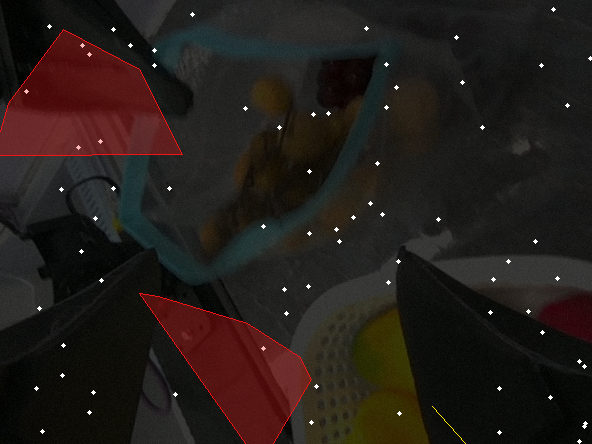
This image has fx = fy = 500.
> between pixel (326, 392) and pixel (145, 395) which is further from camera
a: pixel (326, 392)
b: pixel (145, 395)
b
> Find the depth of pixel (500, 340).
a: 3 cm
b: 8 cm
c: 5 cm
b
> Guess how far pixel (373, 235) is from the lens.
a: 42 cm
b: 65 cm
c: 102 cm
a
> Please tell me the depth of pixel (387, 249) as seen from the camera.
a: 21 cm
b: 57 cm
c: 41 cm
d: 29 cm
c
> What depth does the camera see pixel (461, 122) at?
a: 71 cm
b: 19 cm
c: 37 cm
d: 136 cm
c
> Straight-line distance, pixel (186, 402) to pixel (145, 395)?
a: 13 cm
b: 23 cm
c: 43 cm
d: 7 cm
d
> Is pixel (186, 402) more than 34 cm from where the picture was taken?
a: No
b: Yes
b
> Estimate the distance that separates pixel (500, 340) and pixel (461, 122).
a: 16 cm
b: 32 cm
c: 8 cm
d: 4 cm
b
